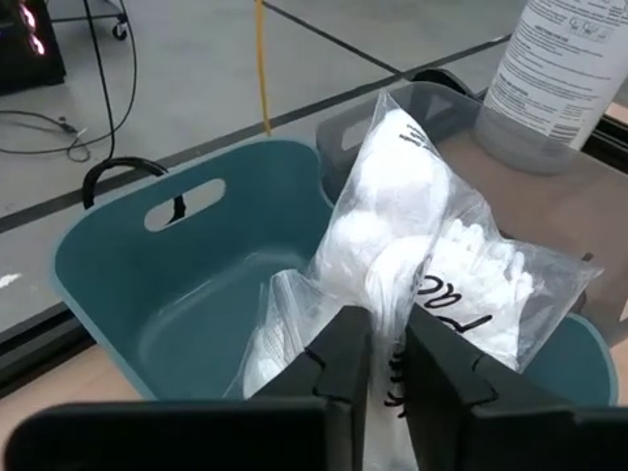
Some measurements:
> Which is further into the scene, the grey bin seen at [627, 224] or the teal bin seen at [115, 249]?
Farther: the grey bin
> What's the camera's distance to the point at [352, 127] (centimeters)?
Close to 27.4cm.
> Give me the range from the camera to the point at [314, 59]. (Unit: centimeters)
It's roughly 256.6cm from the lens.
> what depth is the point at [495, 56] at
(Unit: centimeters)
Maybe 293.0cm.
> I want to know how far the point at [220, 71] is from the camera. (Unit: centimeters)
Roughly 232.6cm.
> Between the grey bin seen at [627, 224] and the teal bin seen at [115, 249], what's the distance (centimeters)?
Looks like 28.7cm.
